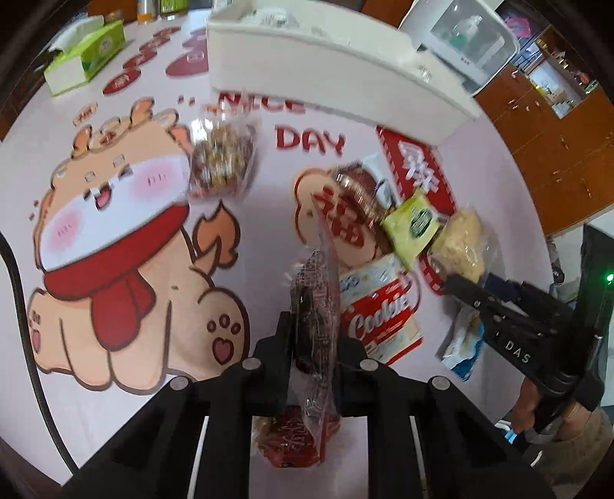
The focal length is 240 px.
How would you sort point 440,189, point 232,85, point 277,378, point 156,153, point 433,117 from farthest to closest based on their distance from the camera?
point 440,189
point 433,117
point 232,85
point 156,153
point 277,378

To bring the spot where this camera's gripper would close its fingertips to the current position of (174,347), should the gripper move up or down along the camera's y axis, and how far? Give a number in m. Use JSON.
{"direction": "down", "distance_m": 0.020}

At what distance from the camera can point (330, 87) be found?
18.8cm

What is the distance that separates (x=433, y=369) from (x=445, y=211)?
16.8 cm

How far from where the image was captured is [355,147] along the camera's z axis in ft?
0.700

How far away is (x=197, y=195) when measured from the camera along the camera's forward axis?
0.153 meters

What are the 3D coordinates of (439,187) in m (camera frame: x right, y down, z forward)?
(0.160, -0.087, 0.239)

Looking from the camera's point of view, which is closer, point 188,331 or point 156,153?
point 188,331

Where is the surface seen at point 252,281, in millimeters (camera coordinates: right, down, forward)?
(-34, 14, 151)

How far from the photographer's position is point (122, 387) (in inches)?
4.09

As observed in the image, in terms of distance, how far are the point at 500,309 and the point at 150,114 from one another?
0.345 meters

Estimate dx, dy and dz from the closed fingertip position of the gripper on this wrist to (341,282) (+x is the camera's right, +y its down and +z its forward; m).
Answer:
(0.024, -0.020, 0.021)

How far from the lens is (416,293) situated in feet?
0.606

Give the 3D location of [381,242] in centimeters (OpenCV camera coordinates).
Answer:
(6.2, -1.4, 18.5)

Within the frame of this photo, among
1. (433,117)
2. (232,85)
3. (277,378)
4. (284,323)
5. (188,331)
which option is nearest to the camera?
(277,378)

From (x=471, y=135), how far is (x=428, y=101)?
27.5cm

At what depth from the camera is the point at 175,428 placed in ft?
0.146

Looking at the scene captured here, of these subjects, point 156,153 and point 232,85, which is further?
point 232,85

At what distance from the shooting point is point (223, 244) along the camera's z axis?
0.152 metres

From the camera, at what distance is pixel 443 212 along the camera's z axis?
22.6cm

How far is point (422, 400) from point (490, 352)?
233 mm

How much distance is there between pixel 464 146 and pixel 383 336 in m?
0.372

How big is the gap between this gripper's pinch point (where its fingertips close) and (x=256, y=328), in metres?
0.034

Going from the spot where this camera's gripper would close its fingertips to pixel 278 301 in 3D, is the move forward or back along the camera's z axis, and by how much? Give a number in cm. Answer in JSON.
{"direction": "forward", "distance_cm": 2.1}

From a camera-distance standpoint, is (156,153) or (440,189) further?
(440,189)

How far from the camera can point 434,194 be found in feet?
0.757

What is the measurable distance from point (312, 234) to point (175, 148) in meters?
0.137
